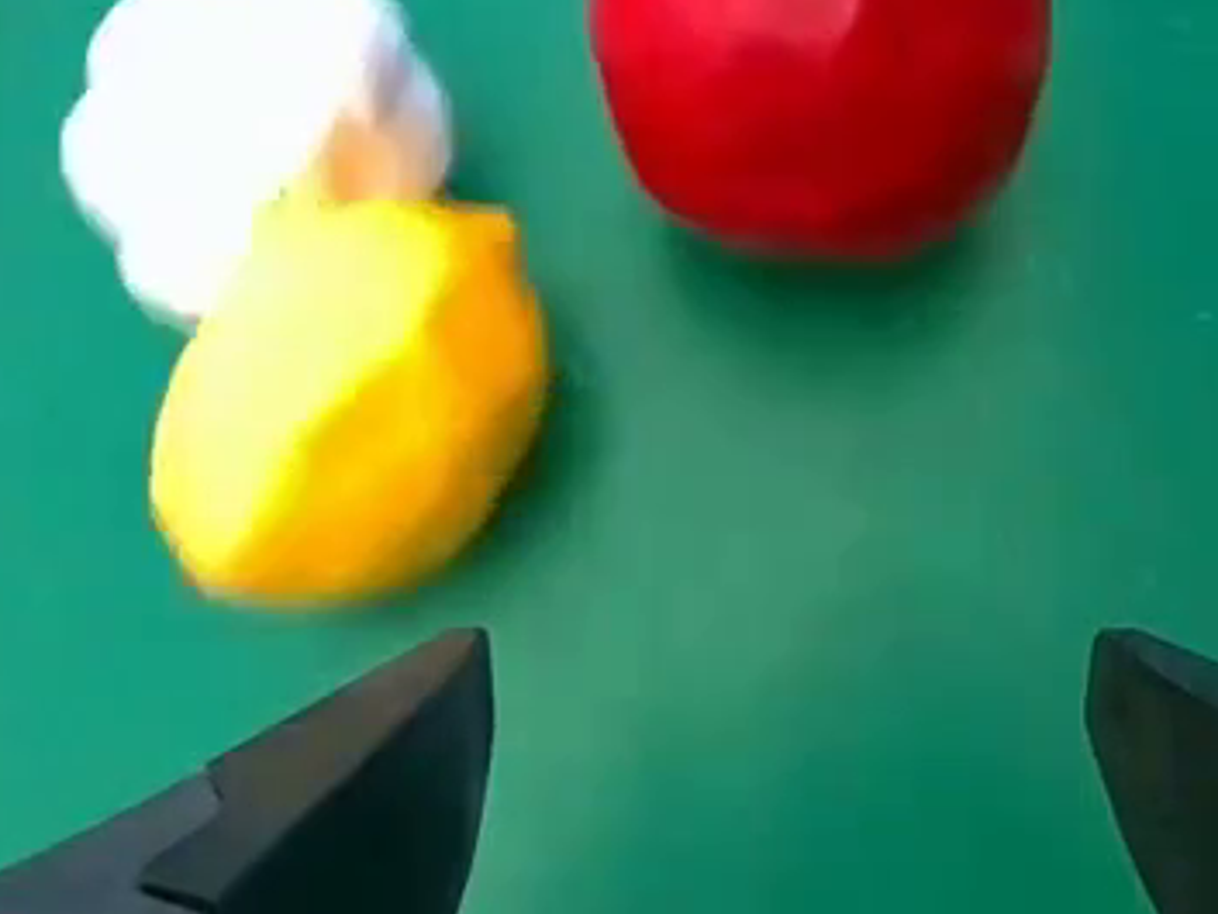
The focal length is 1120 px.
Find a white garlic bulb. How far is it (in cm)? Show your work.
Location: (246, 94)
Edge pixels: (78, 202), (404, 22)
Apparent size = √((404 − 78)² + (202 − 22)²) = 372 px
True size ≈ 6.0 cm
Depth = focal length × true size ÷ apparent size = 1120 × 6.0 ÷ 372 = 18.1 cm
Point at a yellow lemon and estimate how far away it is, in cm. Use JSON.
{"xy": [353, 405], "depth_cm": 15.7}
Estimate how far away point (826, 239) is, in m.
0.17
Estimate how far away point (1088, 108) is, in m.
0.20
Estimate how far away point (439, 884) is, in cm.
9.1
